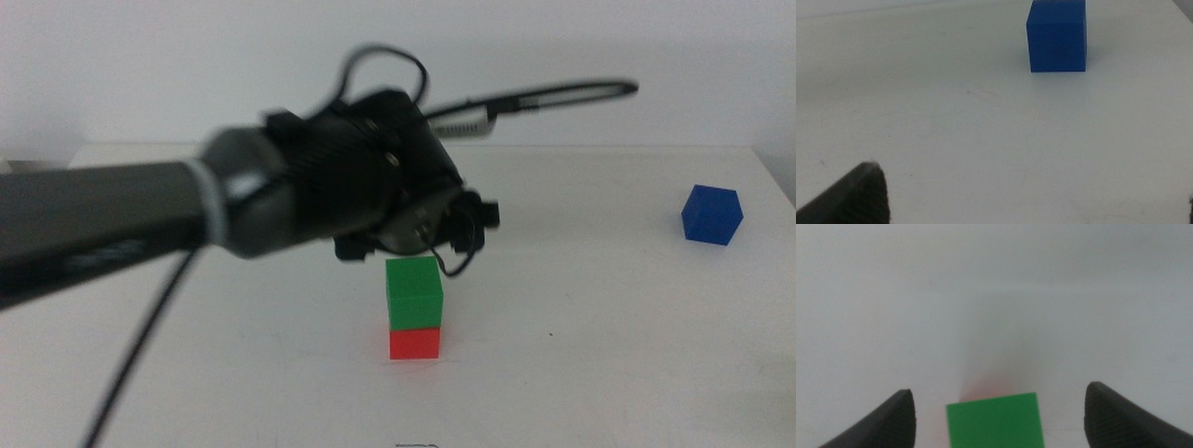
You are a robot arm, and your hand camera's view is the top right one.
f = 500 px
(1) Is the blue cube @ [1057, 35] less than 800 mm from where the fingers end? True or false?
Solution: true
